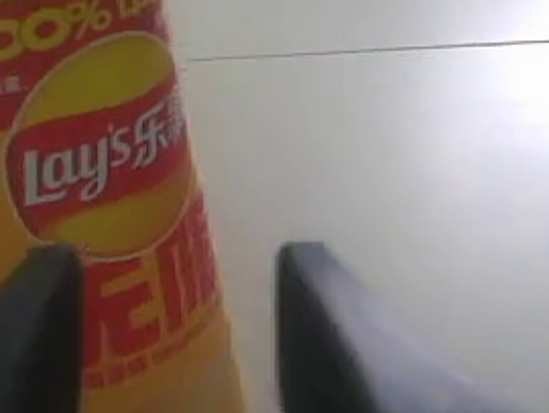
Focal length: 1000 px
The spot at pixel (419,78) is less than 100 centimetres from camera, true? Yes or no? yes
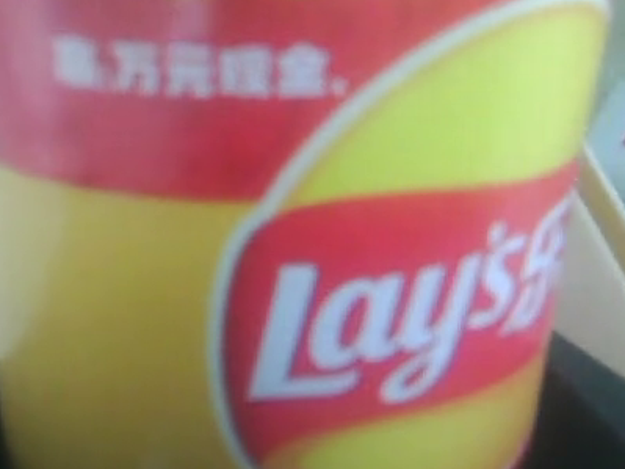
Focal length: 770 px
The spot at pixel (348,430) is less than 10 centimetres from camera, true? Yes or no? yes
